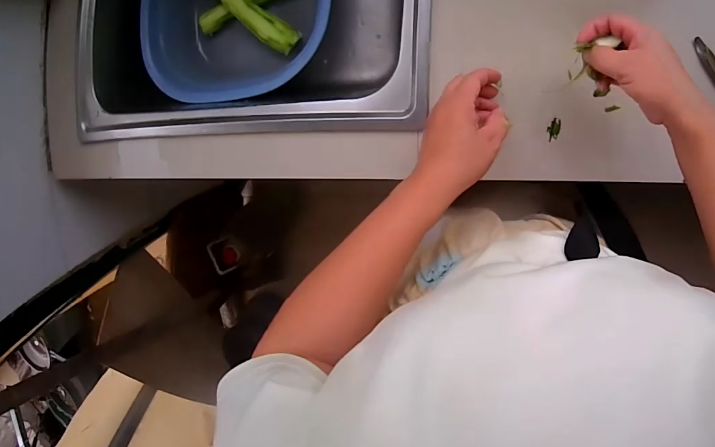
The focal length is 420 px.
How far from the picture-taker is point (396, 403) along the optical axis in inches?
8.39

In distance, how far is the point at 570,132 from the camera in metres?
0.413

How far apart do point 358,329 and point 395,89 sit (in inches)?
9.90

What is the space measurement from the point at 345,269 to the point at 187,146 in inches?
10.32

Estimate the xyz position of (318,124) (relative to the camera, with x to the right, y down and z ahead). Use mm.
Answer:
(-46, -107, 454)

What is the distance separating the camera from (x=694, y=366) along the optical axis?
0.532 ft

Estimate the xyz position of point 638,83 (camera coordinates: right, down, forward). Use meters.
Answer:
(0.220, -0.113, 0.266)

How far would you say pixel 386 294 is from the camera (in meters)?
0.344

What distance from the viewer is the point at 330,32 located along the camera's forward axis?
1.962 ft

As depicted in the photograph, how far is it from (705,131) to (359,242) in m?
0.307

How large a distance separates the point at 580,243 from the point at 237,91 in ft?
1.564

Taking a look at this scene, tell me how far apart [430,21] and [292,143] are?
0.639ft

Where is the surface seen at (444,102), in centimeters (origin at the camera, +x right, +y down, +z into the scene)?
(7.5, -10.8, 35.7)

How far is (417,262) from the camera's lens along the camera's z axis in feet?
1.433

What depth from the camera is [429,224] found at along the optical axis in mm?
357

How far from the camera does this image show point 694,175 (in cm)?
26.4

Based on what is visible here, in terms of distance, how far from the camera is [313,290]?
0.359 metres
